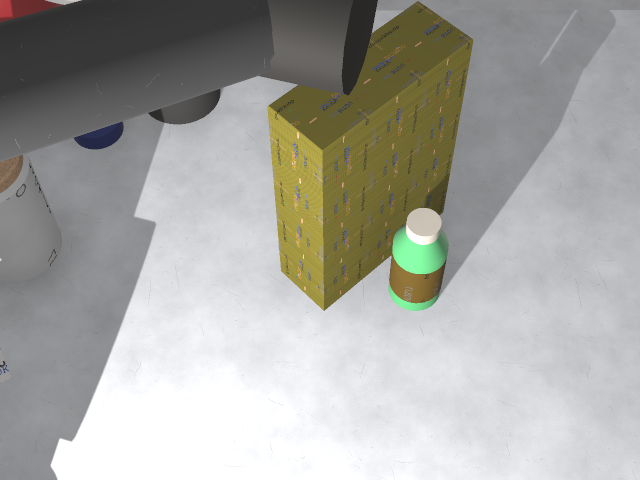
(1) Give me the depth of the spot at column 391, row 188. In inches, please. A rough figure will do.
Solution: 33 in
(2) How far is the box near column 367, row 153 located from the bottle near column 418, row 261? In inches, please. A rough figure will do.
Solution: 5 in
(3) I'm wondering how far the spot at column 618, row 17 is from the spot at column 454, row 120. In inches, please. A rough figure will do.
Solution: 15 in
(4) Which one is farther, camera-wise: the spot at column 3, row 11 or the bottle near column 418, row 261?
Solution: the spot at column 3, row 11
